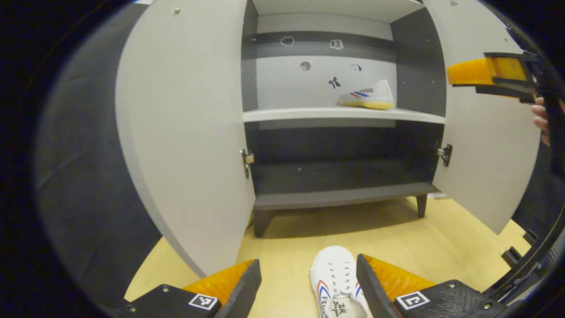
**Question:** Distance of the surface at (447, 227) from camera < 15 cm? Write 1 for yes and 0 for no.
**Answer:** 0

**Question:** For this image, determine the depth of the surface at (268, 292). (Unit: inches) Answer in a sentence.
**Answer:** In camera coordinates, the surface at (268, 292) has a depth of 10.7 in.

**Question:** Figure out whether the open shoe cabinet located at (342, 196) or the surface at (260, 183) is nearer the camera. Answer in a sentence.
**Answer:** Weighing the surface at (260, 183) against the open shoe cabinet located at (342, 196) for camera distance, the nearer is the open shoe cabinet located at (342, 196).

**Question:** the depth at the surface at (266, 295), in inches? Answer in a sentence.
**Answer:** The z-distance from the camera to the surface at (266, 295) is 10.4 in.

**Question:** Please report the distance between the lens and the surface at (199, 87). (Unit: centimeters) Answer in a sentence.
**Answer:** The surface at (199, 87) appears at a camera distance of 18.2 cm.

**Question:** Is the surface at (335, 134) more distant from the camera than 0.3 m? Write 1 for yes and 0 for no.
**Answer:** 1

